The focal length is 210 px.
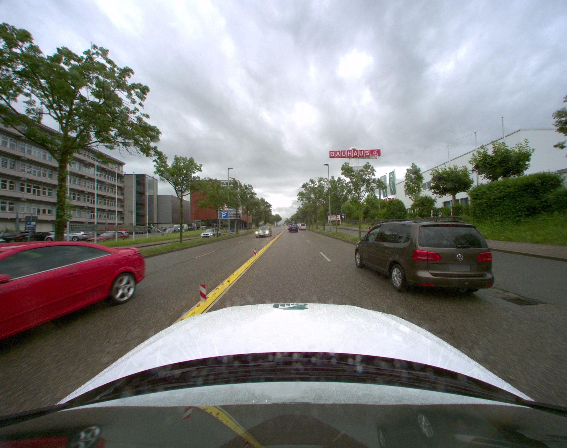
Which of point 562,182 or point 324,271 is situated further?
point 562,182

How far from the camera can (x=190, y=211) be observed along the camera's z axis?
73438 millimetres

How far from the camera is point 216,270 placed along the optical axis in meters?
7.17

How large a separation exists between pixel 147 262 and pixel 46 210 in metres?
69.8

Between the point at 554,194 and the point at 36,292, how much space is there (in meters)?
21.5

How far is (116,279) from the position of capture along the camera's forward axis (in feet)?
14.0

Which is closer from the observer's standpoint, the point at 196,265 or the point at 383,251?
the point at 383,251

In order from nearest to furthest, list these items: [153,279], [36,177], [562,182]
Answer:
[153,279] < [562,182] < [36,177]

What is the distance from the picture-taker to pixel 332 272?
679 centimetres

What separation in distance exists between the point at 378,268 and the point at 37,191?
7323 centimetres

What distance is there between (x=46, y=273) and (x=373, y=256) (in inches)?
264

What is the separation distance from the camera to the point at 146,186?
26003 millimetres

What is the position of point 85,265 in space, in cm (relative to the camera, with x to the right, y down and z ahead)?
(-335, 70, 352)

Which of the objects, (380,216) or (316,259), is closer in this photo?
(316,259)

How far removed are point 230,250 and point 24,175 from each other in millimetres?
61330

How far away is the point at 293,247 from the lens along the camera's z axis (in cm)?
1430

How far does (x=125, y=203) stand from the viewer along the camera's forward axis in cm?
7514

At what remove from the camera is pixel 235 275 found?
622 centimetres

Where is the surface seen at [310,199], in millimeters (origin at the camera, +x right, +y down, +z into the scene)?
(4701, -4716, 43740)

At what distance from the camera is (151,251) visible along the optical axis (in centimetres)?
538

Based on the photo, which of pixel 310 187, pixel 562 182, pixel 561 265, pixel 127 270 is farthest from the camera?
pixel 310 187

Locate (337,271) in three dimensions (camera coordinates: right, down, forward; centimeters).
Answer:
(162, 155, 686)

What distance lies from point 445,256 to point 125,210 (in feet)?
306
